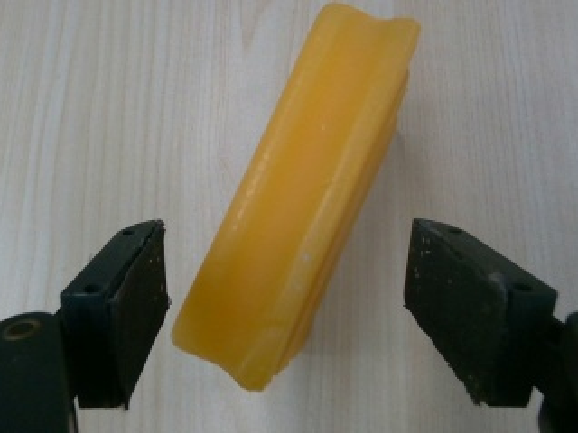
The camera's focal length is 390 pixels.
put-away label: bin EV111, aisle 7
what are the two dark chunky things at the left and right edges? they're the black fingers of a gripper.
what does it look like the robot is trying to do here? pick up the yellow block
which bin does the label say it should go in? bin EV111
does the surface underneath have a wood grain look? yes, it has a pale wood grain look.
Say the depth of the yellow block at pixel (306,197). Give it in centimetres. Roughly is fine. It's roughly 10 centimetres from the lens.
